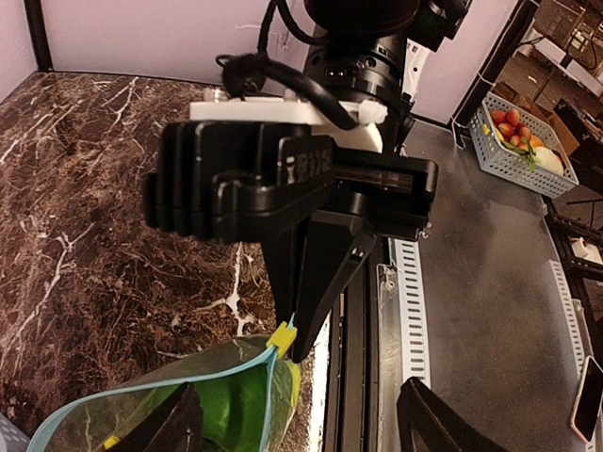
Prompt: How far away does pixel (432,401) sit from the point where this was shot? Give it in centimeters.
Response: 7.2 cm

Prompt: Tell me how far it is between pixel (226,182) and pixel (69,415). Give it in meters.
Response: 0.334 m

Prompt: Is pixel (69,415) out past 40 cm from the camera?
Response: no

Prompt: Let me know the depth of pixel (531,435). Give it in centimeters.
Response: 29.5 cm

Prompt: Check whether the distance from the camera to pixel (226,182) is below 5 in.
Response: yes

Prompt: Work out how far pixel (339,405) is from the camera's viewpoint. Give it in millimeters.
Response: 301 mm

